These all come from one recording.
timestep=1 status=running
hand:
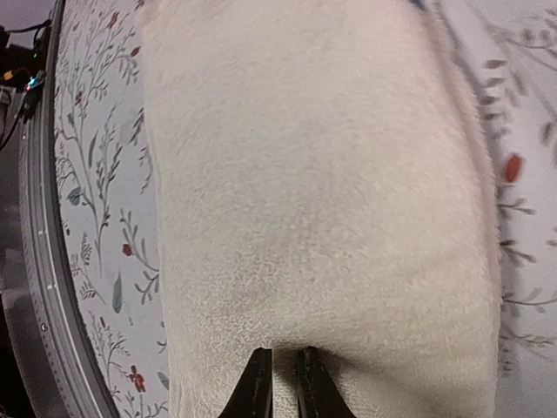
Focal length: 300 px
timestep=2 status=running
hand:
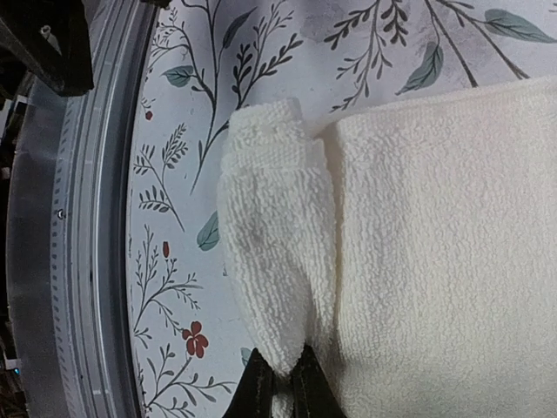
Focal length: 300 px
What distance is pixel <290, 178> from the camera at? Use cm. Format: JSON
{"answer_cm": 8.7}
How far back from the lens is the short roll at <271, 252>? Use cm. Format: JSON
{"answer_cm": 8.7}
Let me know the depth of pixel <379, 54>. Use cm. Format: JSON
{"answer_cm": 10.1}
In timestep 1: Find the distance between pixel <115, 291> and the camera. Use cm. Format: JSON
{"answer_cm": 16.4}
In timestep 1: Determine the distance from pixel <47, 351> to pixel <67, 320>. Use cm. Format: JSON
{"answer_cm": 11.6}
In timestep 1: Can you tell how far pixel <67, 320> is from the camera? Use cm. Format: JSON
{"answer_cm": 21.6}
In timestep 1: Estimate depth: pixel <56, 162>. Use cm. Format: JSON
{"answer_cm": 23.5}
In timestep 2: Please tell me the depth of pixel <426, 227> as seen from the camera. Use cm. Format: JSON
{"answer_cm": 8.2}
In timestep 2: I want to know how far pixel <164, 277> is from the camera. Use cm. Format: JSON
{"answer_cm": 14.7}
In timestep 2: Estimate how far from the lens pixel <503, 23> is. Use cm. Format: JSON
{"answer_cm": 7.5}
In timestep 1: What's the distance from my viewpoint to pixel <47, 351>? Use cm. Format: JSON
{"answer_cm": 25.6}
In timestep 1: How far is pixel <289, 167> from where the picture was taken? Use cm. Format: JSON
{"answer_cm": 9.3}
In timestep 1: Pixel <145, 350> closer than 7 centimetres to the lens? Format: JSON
{"answer": false}
